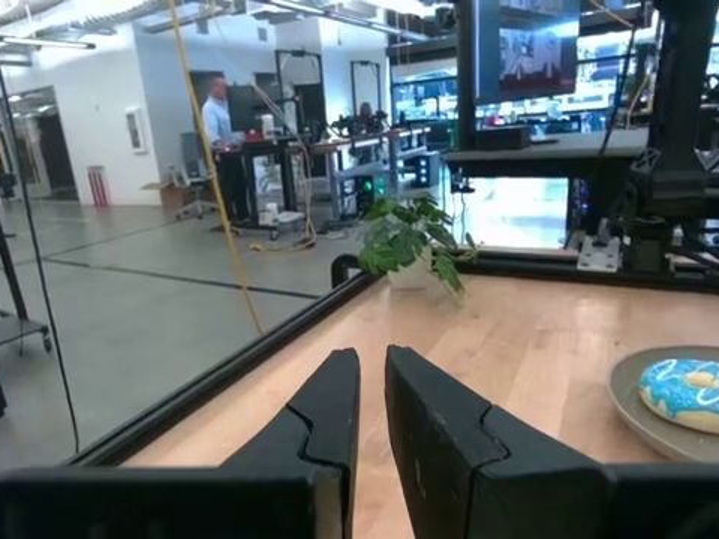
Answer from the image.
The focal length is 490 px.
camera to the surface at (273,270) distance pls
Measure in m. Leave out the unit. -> 3.35
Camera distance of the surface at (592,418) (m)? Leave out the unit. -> 0.41
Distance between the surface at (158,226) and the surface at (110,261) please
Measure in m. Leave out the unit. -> 1.08
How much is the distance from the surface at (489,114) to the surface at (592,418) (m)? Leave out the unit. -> 0.99
